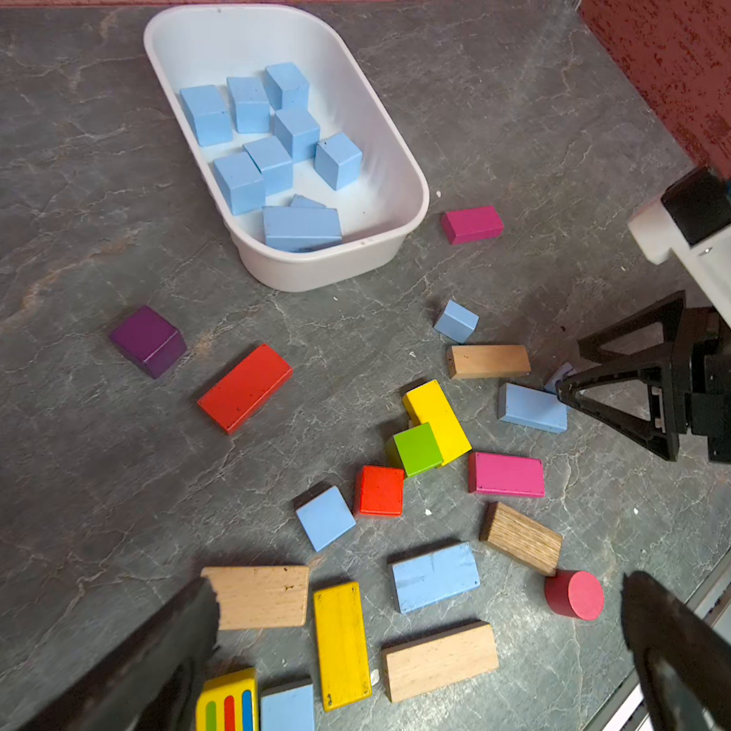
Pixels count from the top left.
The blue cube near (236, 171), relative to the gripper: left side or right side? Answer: From what I can see, left.
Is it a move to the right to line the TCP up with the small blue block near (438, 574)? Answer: yes
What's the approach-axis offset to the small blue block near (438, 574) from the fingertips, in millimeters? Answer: Close to 129 mm.
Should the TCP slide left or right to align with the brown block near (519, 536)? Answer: Right for the brown block near (519, 536).
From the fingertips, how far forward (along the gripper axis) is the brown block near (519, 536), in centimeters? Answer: About 15.9 cm along the axis.
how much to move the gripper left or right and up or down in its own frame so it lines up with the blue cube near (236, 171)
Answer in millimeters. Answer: The in-plane displacement from the gripper axis to the blue cube near (236, 171) amounts to 149 mm left and 67 mm up.
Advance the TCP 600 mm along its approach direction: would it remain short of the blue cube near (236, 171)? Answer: no
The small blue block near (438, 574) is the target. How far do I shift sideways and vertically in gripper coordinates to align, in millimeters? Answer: Move the gripper 13 mm right and 162 mm down.
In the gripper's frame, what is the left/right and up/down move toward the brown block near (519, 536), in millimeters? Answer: To line the gripper up with the brown block near (519, 536) in its own frame, it should move 76 mm right and 163 mm down.
